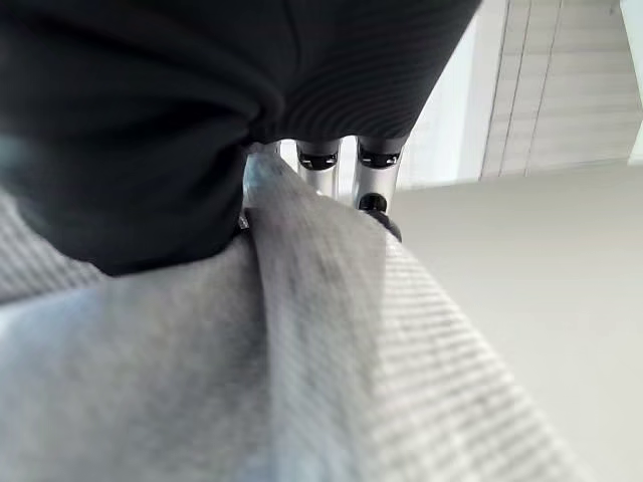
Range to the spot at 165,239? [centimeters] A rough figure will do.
Around 7 centimeters.
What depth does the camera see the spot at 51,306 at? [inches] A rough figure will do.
Around 3 inches.
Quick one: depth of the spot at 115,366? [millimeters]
Around 83 millimeters.
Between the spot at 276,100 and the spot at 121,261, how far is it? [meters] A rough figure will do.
Around 0.05 meters.
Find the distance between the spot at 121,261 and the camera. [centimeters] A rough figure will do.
Around 8 centimeters.
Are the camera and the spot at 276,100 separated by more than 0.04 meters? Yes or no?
Yes.
